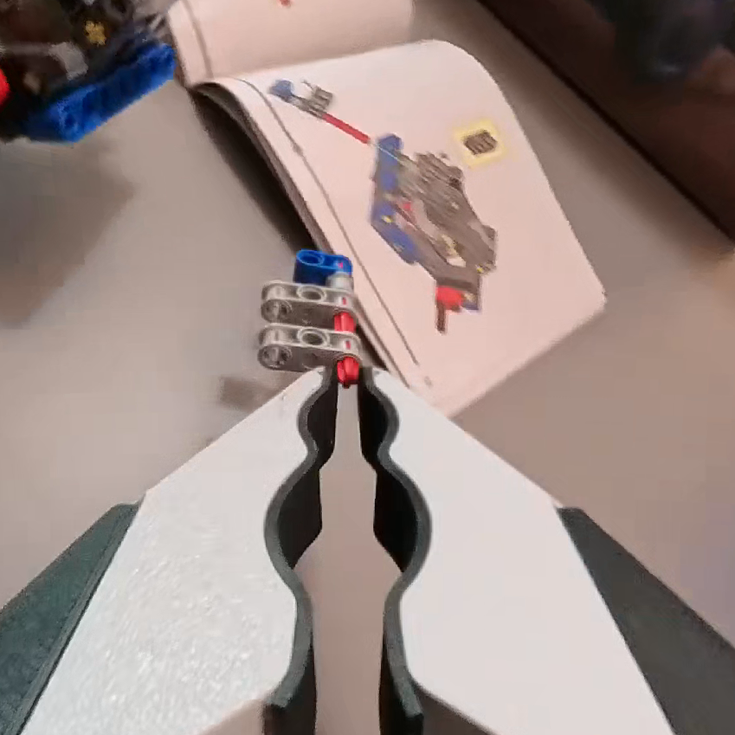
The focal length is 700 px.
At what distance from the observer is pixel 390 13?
27.8 centimetres

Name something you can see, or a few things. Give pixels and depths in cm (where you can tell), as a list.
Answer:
- open instruction booklet (380, 181): 22.8 cm
- blue connector (320, 267): 17.5 cm
- red axle (345, 368)

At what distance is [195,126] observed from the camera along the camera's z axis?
8.83 inches

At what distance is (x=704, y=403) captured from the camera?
273 mm

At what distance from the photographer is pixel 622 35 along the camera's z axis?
0.31 meters

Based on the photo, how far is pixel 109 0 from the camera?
140mm

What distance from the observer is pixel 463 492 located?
97 millimetres
